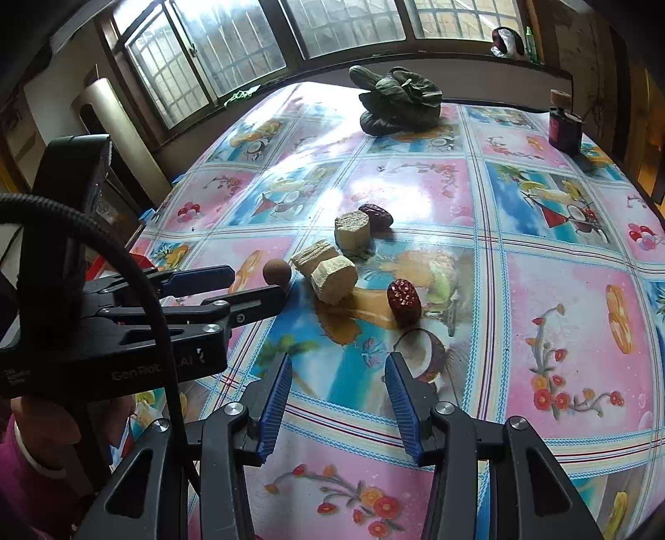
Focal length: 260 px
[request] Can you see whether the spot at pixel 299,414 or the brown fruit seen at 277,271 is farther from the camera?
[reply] the brown fruit seen at 277,271
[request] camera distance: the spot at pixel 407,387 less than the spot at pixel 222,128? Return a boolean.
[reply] true
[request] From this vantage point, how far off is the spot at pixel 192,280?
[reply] about 168 millimetres
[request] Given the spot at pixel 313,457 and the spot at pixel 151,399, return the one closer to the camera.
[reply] the spot at pixel 313,457
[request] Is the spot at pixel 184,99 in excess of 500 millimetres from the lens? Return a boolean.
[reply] true
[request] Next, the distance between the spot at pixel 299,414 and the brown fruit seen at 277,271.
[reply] about 99 millimetres
